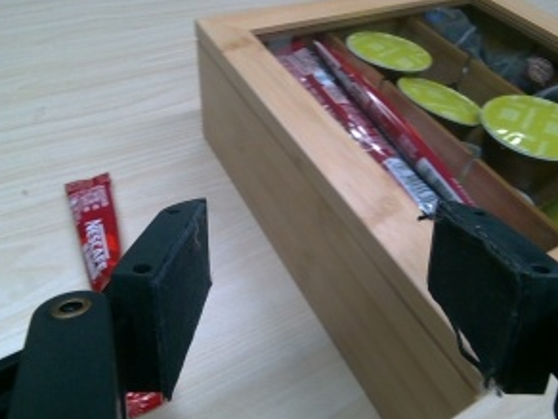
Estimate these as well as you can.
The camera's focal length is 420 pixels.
* **the point at x=148, y=88 distance from lens:** 33.6cm
* **range to the point at x=224, y=379:** 19.2cm
* **the point at x=222, y=374 distance from viewpoint:** 19.3cm
* **viewer distance to the point at x=528, y=402:** 19.4cm
* **spatial distance the point at x=148, y=88 to the point at x=172, y=255:** 29.2cm
* **distance camera to the point at x=172, y=255:** 7.7cm
* **estimated depth of the point at x=453, y=140:** 19.9cm
* **depth reading for the point at x=524, y=194:** 21.6cm
